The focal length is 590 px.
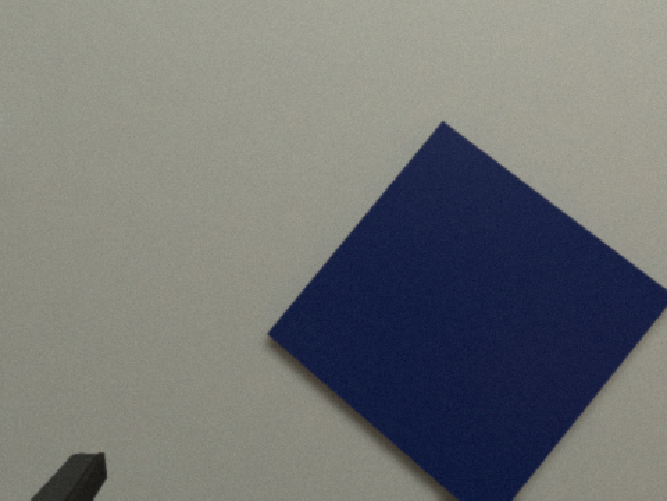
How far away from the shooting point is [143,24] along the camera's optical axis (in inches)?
5.97

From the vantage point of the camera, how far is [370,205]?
140 mm

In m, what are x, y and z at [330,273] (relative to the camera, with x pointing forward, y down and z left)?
(0.137, 0.005, 0.001)

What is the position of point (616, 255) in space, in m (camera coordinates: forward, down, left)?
(0.130, 0.001, -0.063)

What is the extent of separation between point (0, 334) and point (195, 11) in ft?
0.310

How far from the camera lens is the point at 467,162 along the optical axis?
13.6cm

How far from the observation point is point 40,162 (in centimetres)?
15.0

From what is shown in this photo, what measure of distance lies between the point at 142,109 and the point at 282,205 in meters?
0.044

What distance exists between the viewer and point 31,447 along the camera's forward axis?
142 mm

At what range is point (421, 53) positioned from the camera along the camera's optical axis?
0.469ft

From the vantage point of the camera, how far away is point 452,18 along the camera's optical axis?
0.143 meters

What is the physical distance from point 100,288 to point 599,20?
0.449ft

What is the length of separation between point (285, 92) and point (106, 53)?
0.159 feet

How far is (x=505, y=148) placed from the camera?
0.138 metres

